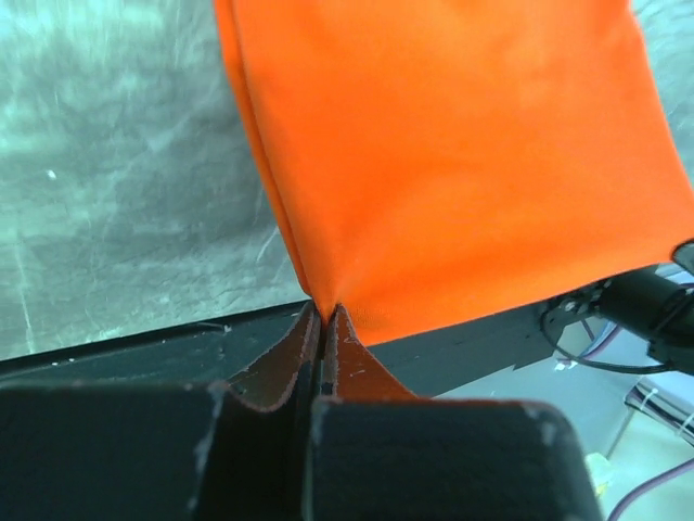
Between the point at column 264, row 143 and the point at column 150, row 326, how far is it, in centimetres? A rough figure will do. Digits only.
11
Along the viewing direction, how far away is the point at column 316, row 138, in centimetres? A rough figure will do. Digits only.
18
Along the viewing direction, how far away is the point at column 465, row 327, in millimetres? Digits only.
347
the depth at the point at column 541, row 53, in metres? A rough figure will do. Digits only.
0.22
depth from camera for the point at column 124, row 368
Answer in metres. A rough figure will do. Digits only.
0.21
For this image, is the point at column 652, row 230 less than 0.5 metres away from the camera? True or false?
True.
